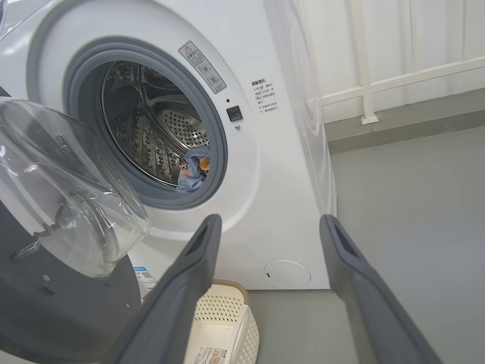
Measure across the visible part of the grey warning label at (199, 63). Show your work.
True span ≈ 7.9 cm
Opposite edges: (183, 45), (222, 89)
Apparent span = √((222 − 183)² + (89 − 45)²) = 59 px
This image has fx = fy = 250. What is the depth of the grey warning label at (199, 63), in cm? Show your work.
Distance from the camera = focal length × true span ÷ apparent span = 250 × 7.9 ÷ 59 = 33.5 cm
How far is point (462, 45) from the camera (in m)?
0.864
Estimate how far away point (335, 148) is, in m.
1.015
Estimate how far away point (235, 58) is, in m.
0.323
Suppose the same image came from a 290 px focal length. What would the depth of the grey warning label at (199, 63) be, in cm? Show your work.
Distance from the camera = focal length × true span ÷ apparent span = 290 × 7.9 ÷ 59 = 38.8 cm
